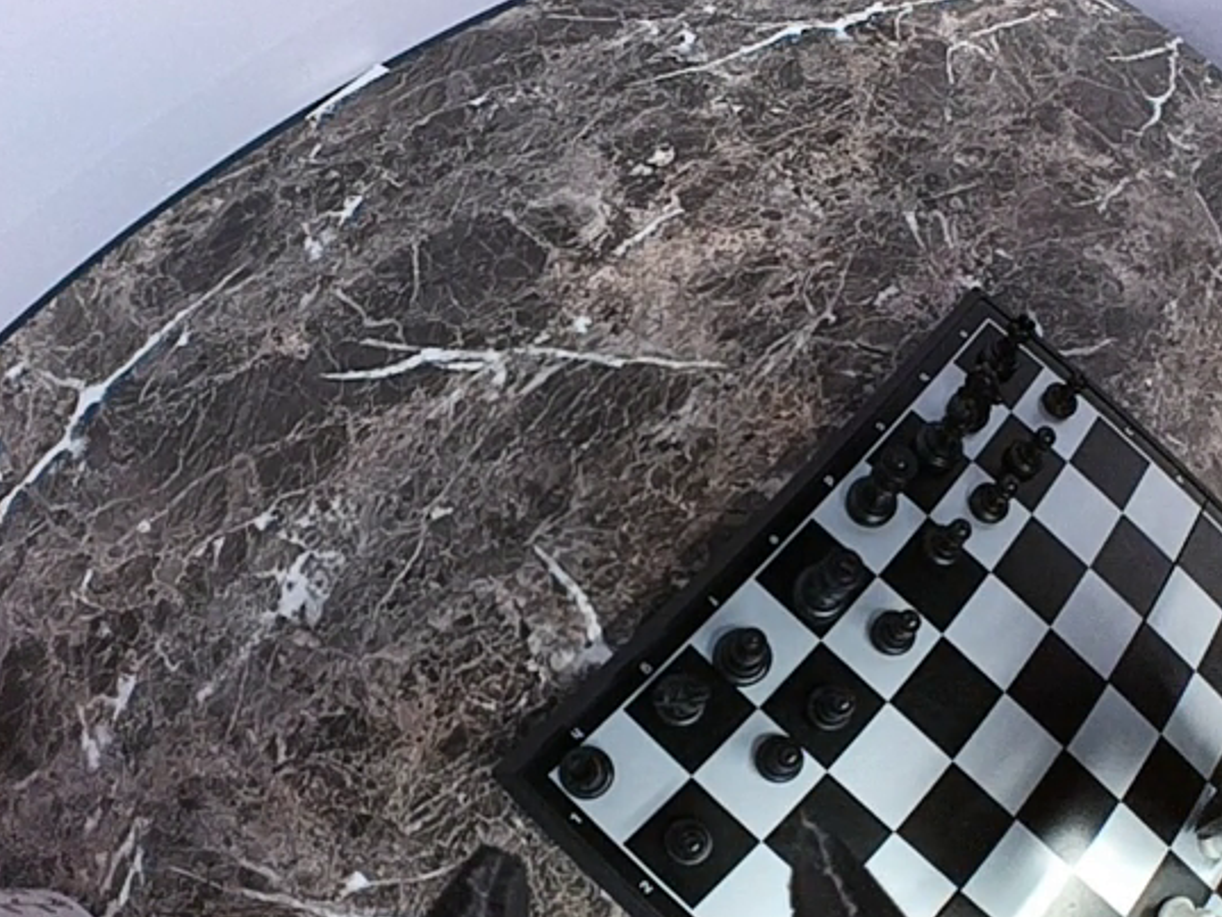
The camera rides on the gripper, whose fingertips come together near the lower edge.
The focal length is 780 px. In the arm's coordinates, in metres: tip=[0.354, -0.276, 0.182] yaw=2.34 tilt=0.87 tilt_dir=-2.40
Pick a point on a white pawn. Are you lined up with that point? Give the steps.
White pawn: at (1179, 915)
Going straight down, the gripper lands at: (641, 843)
Gap right in the image ≈ 0.197 m
Gap up in the image ≈ -0.051 m
Image right, in the arm's axes = (cos(yaw), sin(yaw)) = (cos(2.34), sin(2.34)) = (-0.696, 0.718)
Image up, in the arm's axes = (-sin(yaw), cos(yaw)) = (-0.718, -0.696)
Move = gap right * image right + gap up * image up = 0.197 * (-0.696, 0.718) + (-0.051) * (-0.718, -0.696) = (-0.100, 0.177) m
Target = tip + move = (0.354, -0.276) + (-0.100, 0.177) = (0.254, -0.099) m
Distance to move = sqrt((-0.100)^2 + 0.177^2) = 0.203 m
Lined up (within 0.02 m)? 0.203 >= 0.02, so no
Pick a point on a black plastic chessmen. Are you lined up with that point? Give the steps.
Black plastic chessmen: at (740, 654)
Going straight down, the gripper lands at: (641, 843)
Gap right in the image ≈ 0.032 m
Gap up in the image ≈ 0.062 m
Image right, in the arm's axes = (cos(yaw), sin(yaw)) = (cos(2.34), sin(2.34)) = (-0.696, 0.718)
Image up, in the arm's axes = (-sin(yaw), cos(yaw)) = (-0.718, -0.696)
Move = gap right * image right + gap up * image up = 0.032 * (-0.696, 0.718) + 0.062 * (-0.718, -0.696) = (-0.067, -0.020) m
Target = tip + move = (0.354, -0.276) + (-0.067, -0.020) = (0.287, -0.296) m
Distance to move = sqrt((-0.067)^2 + (-0.020)^2) = 0.070 m
Lined up (within 0.02 m)? 0.070 >= 0.02, so no
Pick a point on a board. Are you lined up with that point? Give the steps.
Board: at (1018, 767)
Going straight down, the gripper lands at: (641, 843)
Gap right in the image ≈ 0.131 m
Gap up in the image ≈ 0.016 m
Image right, in the arm's axes = (cos(yaw), sin(yaw)) = (cos(2.34), sin(2.34)) = (-0.696, 0.718)
Image up, in the arm's axes = (-sin(yaw), cos(yaw)) = (-0.718, -0.696)
Move = gap right * image right + gap up * image up = 0.131 * (-0.696, 0.718) + 0.016 * (-0.718, -0.696) = (-0.103, 0.083) m
Target = tip + move = (0.354, -0.276) + (-0.103, 0.083) = (0.251, -0.193) m
Distance to move = sqrt((-0.103)^2 + 0.083^2) = 0.132 m
Lined up (within 0.02 m)? 0.132 >= 0.02, so no
